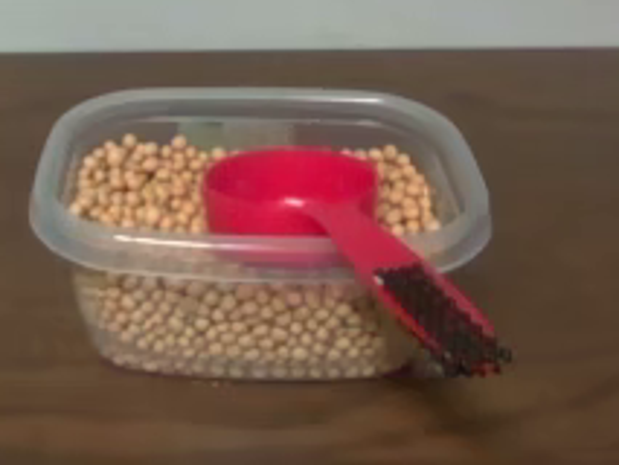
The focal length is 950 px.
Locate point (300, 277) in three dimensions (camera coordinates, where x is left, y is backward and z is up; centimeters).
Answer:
(0.4, -30.3, -1.4)

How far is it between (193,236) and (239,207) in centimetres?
3.8

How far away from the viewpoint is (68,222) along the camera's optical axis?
0.994 feet

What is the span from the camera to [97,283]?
12.60 inches

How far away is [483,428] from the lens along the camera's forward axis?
0.34 metres

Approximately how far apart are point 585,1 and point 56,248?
44.5cm

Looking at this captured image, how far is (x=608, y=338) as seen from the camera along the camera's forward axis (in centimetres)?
39.4

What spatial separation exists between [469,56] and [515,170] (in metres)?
0.15

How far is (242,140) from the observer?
1.291ft

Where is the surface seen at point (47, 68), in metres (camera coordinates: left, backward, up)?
(0.165, -0.575, 0.104)

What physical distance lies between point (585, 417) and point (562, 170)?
0.602 ft

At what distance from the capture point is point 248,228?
0.33m

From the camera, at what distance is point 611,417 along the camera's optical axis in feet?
1.17

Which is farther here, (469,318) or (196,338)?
(196,338)

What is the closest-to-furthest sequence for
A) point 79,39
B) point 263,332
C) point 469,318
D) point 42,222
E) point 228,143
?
1. point 469,318
2. point 42,222
3. point 263,332
4. point 228,143
5. point 79,39

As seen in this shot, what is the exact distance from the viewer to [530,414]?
0.35m

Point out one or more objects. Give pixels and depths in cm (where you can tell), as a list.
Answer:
- tub (263, 309): 32.2 cm
- scoop (294, 193)

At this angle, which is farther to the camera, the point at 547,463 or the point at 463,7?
the point at 463,7
